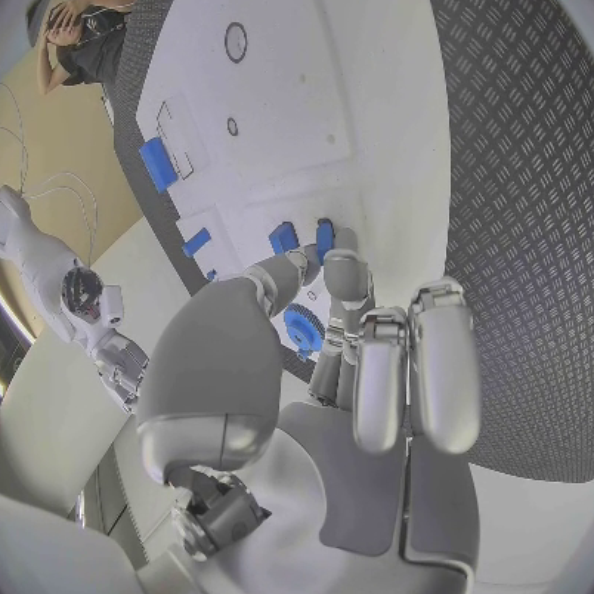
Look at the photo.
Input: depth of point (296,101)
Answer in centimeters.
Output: 9.6 cm.
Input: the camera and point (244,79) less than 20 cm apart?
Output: Yes.
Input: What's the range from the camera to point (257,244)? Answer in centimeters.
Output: 20.5 cm.
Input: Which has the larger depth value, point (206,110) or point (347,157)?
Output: Point (206,110).
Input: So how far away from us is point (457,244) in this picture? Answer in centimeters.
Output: 10.0 cm.
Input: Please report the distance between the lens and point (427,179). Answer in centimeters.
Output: 8.5 cm.
